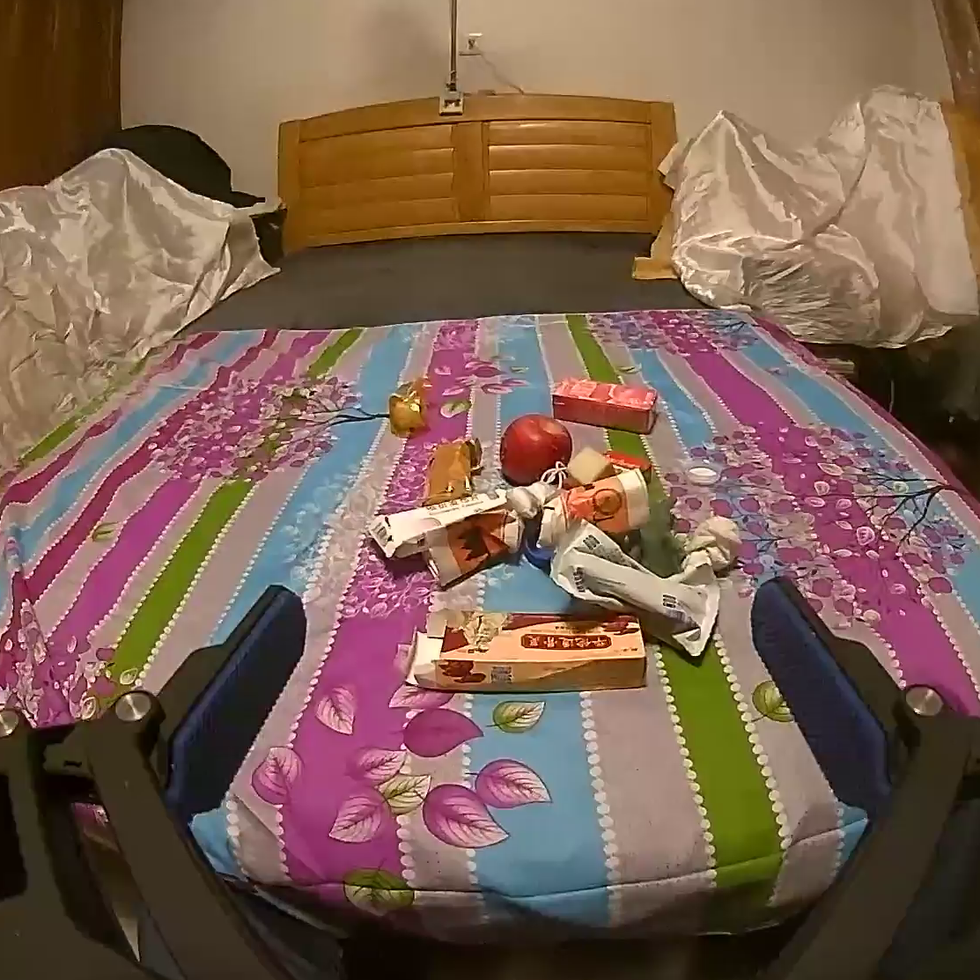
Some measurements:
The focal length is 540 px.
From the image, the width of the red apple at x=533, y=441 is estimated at 8 cm.
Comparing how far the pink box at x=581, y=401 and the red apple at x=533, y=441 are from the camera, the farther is the pink box.
